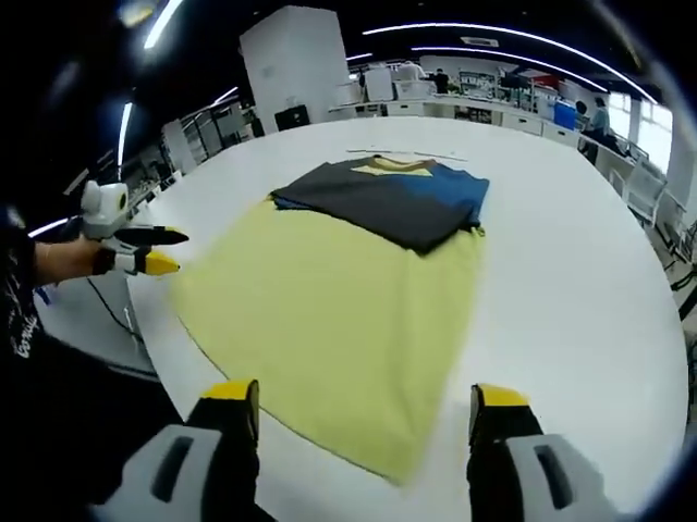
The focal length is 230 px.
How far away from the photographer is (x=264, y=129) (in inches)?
102.26

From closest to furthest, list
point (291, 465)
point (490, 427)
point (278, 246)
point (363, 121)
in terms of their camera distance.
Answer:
point (490, 427) < point (291, 465) < point (278, 246) < point (363, 121)

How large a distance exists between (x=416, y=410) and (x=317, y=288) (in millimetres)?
131

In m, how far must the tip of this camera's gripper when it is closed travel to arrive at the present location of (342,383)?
0.029

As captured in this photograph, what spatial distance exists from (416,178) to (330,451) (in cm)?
35.4

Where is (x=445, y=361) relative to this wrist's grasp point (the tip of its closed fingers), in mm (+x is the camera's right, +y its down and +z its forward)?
(46, 0, 11)

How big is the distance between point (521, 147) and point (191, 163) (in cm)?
612.1

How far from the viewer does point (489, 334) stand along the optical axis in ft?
0.474

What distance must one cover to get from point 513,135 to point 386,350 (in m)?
0.881

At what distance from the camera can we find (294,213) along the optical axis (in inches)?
12.32

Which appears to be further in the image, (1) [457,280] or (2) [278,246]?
(2) [278,246]

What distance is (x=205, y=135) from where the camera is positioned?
385.2cm

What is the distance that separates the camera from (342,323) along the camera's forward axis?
174 mm

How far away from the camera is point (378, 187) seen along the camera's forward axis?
0.316 m

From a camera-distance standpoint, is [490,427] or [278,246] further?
[278,246]

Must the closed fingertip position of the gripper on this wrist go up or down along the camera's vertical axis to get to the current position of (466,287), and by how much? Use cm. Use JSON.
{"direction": "up", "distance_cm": 4.8}

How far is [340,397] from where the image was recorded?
0.134 m

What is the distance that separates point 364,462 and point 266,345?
11.6 cm

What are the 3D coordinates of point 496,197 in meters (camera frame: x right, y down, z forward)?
(0.194, -0.116, 0.270)

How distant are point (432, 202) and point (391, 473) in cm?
27.6

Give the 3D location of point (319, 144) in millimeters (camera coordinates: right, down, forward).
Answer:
(-129, -438, 646)

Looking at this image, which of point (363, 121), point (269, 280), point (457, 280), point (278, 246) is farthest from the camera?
point (363, 121)

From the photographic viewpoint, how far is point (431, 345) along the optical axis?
0.487 ft

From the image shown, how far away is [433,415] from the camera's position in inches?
4.53

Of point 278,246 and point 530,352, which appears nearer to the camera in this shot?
point 530,352

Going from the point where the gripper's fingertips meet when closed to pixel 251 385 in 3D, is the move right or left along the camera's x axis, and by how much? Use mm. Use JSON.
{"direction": "left", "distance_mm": 63}

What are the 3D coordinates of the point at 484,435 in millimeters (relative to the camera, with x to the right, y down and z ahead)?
(44, 56, 59)
